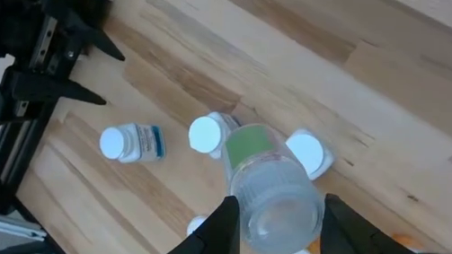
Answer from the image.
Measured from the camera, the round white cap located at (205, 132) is 31.0 centimeters away.
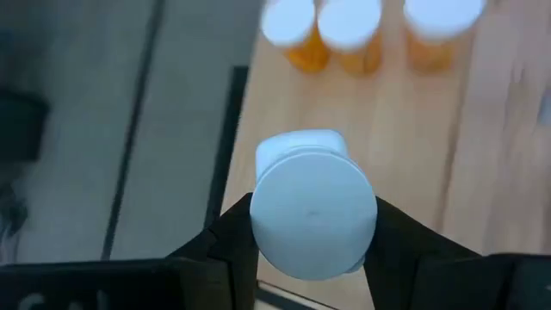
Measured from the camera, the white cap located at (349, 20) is 20.6 centimeters away.
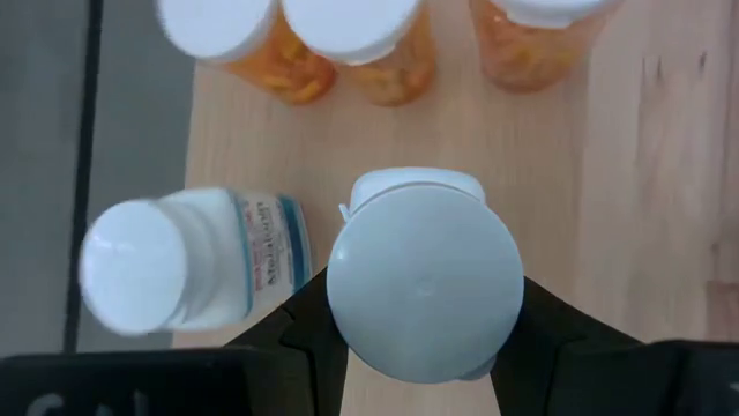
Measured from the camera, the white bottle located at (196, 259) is 11.2 centimeters away.
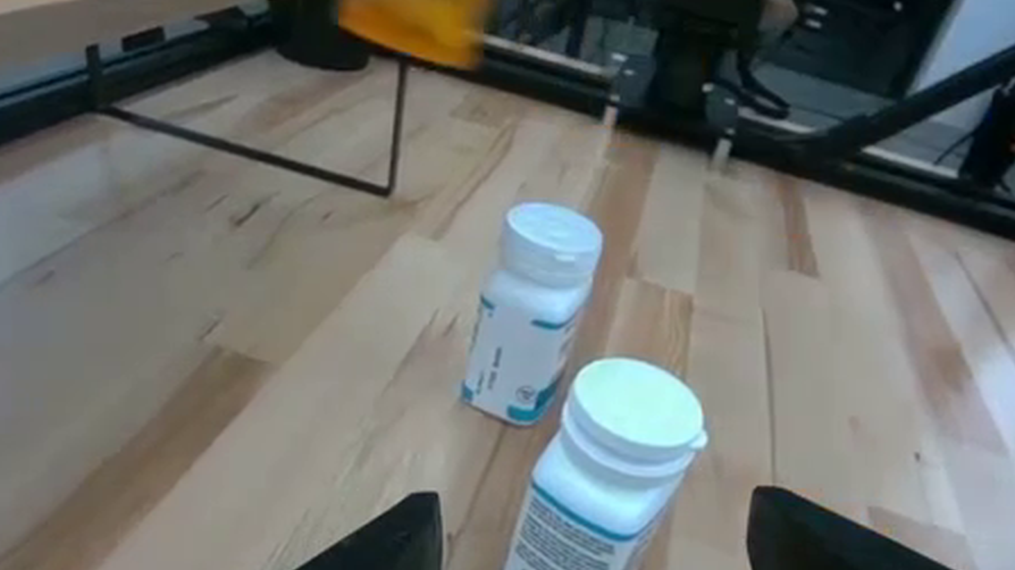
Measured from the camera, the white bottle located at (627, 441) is 19.7 centimeters away.
